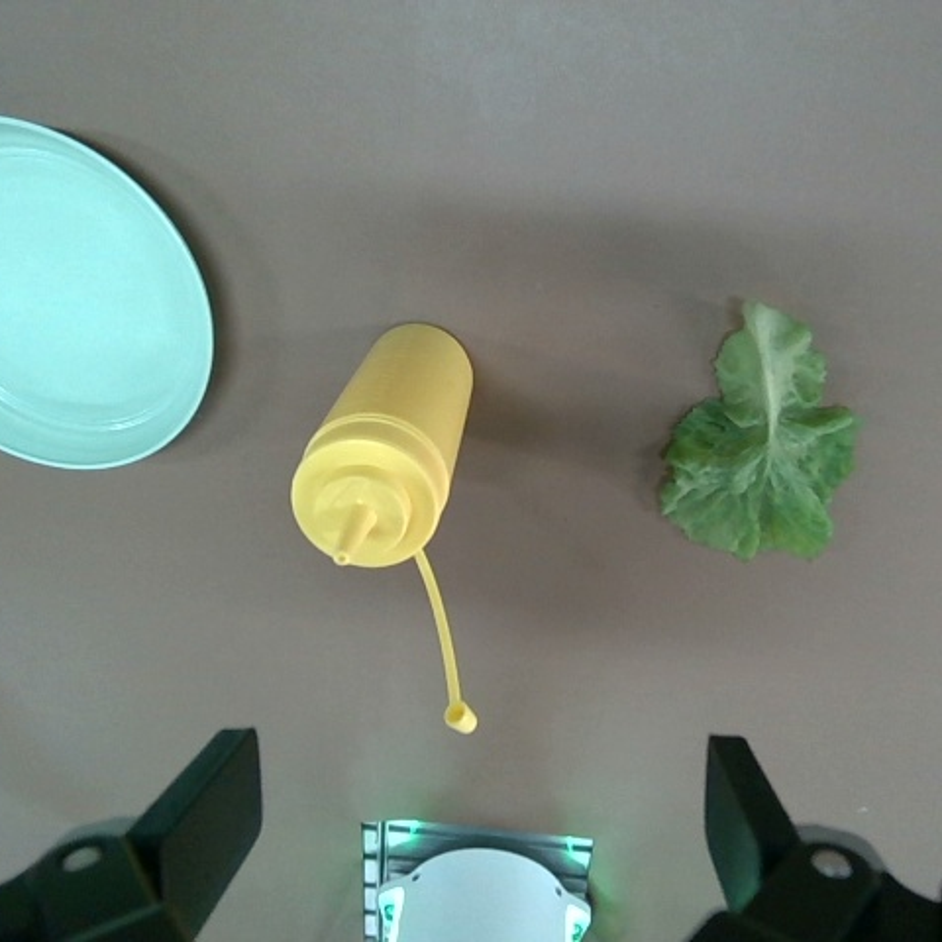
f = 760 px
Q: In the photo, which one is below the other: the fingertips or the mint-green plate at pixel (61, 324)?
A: the fingertips
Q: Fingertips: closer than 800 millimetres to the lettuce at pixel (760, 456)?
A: yes
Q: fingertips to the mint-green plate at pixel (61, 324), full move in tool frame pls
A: left 271 millimetres, up 115 millimetres and forward 301 millimetres
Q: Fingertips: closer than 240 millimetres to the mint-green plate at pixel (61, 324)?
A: no
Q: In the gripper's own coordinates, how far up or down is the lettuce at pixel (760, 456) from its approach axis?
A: up 36 millimetres
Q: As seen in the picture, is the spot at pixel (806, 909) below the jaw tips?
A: yes
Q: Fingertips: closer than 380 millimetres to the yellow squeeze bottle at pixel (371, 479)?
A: yes
